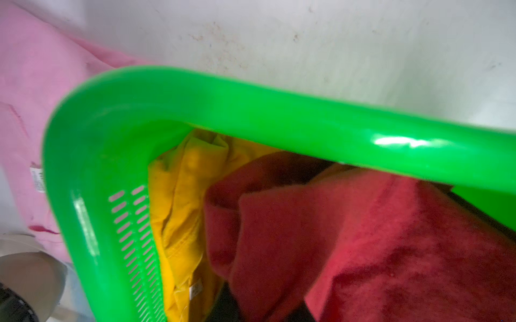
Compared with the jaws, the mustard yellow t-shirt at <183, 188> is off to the left.
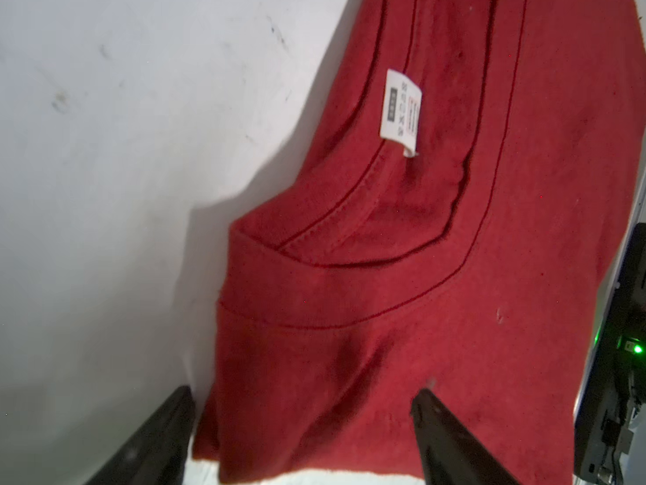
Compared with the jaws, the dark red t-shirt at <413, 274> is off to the right.
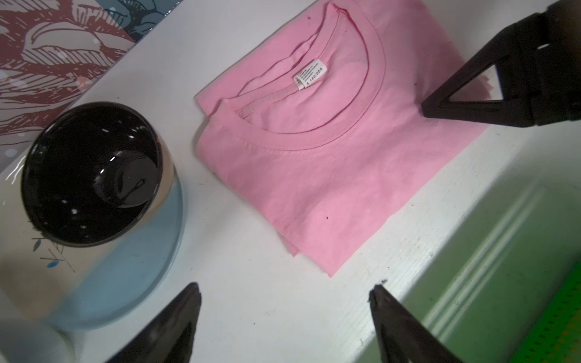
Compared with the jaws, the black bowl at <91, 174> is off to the left.
